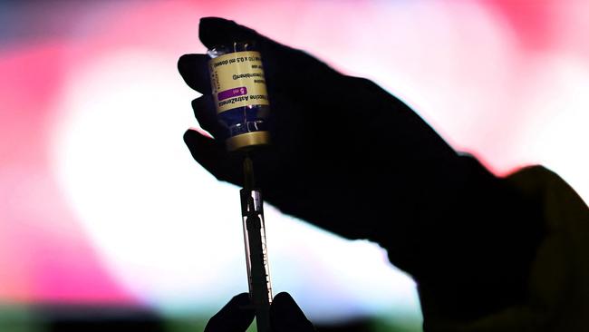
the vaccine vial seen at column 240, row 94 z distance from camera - 0.44 m
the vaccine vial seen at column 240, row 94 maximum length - 0.05 m
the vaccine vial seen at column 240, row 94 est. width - 0.02 m
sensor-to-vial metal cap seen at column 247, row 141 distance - 0.44 m
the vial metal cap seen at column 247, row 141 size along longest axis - 0.02 m
